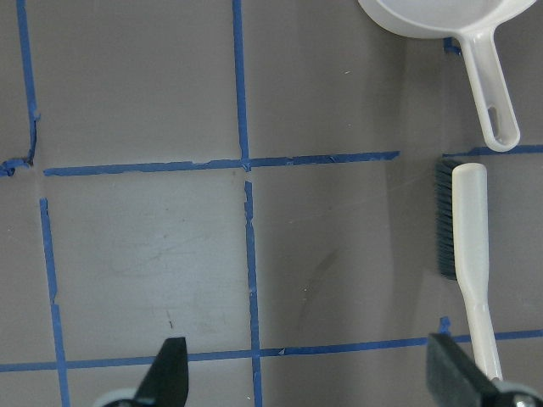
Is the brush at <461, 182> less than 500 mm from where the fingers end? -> Yes
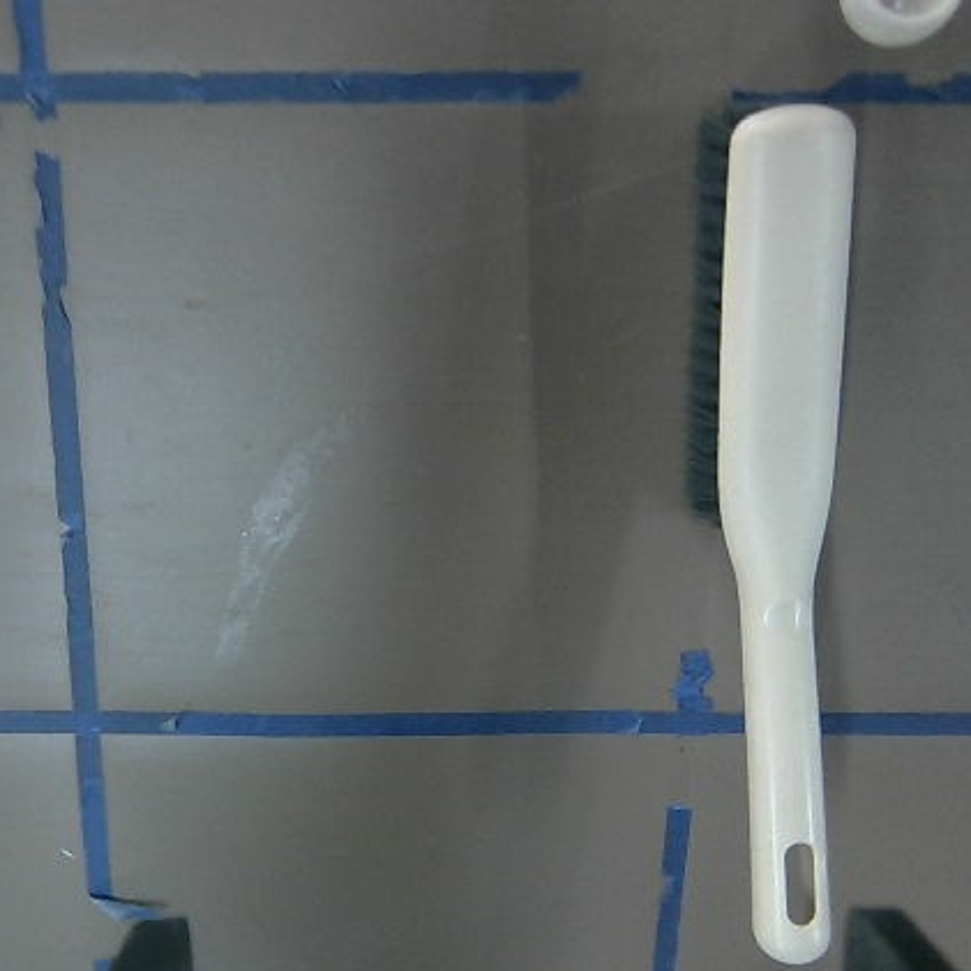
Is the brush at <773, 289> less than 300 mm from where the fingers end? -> Yes
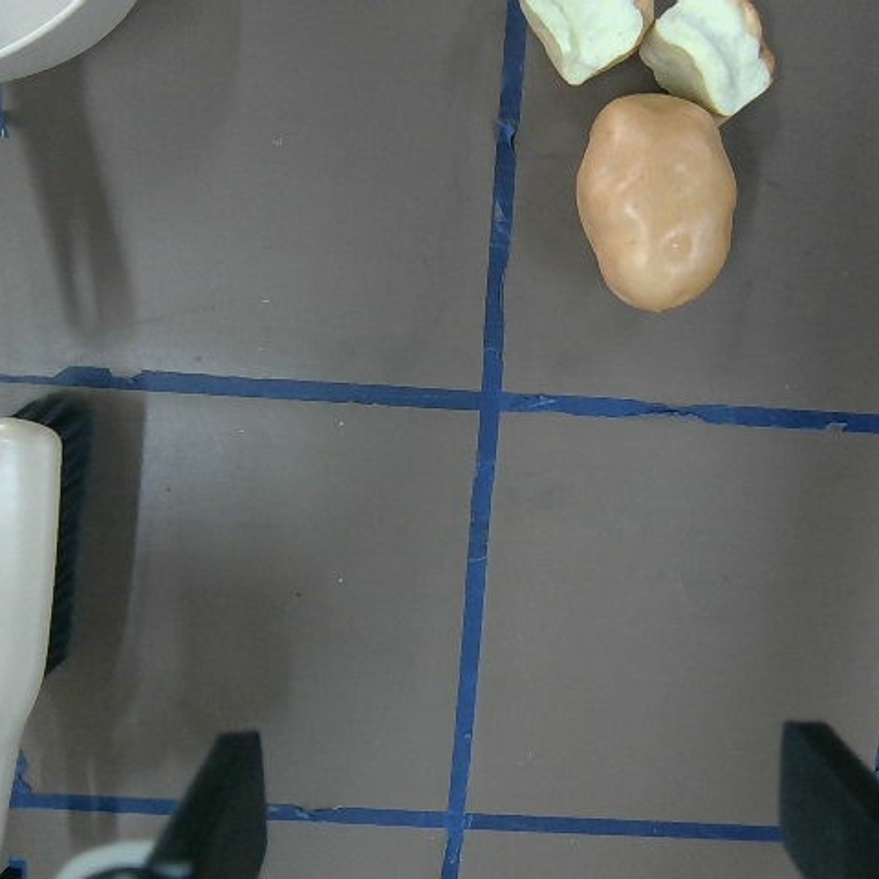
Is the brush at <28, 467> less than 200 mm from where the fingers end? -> No
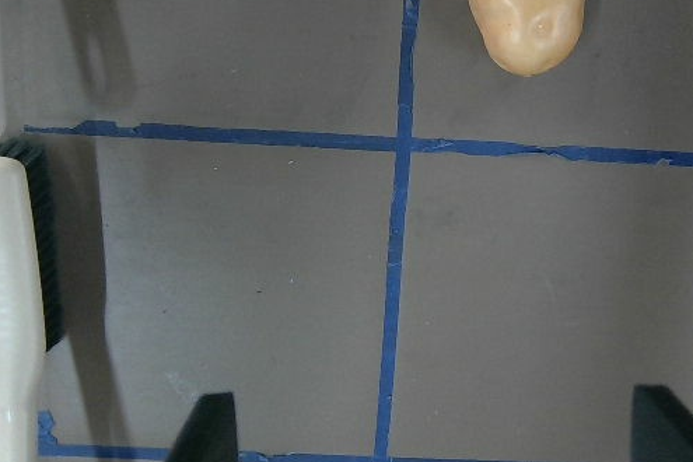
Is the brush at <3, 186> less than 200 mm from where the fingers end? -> No
